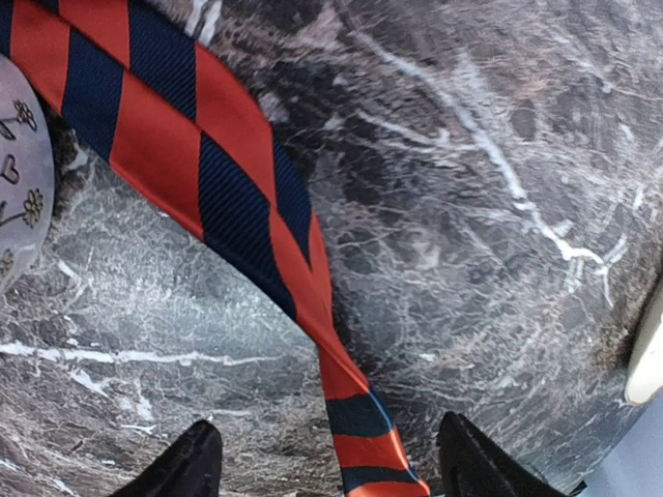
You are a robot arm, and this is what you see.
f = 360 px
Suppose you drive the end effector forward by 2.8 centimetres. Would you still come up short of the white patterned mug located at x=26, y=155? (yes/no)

No.

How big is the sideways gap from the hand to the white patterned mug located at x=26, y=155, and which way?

Left: 83 millimetres.

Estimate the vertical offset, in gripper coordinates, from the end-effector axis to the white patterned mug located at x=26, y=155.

Up: 81 millimetres.

